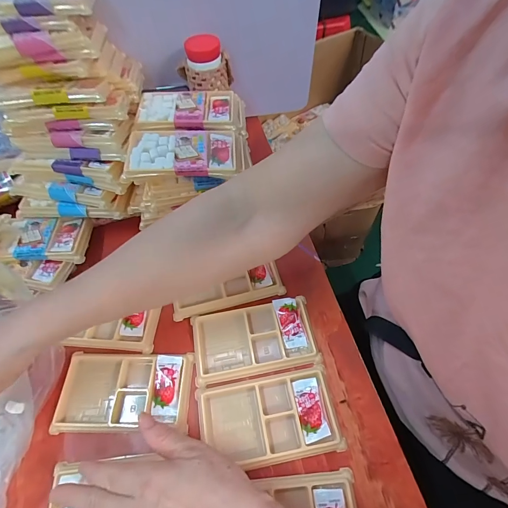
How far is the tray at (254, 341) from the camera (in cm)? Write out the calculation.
Edges: (194, 353), (310, 328)
Real size: about 13.5 cm
Size in pixels = sqrt((310 - 194)^2 + (353 - 328)^2) = 119 px
Focal length: about 320 px
Depth = focal length * real size / size in pixels = 320 * 13.5 / 119 = 36.3 cm
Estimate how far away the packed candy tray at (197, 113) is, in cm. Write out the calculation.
Edges: (137, 110), (244, 112)
Real size: about 14.6 cm
Size in pixels = sqrt((244 - 137)^2 + (112 - 110)^2) = 107 px
Depth = focal length * real size / size in pixels = 320 * 14.6 / 107 = 43.7 cm
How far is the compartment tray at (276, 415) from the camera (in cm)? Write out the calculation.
Edges: (200, 437), (334, 411)
Real size: about 13.6 cm
Size in pixels = sqrt((334 - 200)^2 + (437 - 411)^2) = 136 px
Depth = focal length * real size / size in pixels = 320 * 13.6 / 136 = 32.0 cm
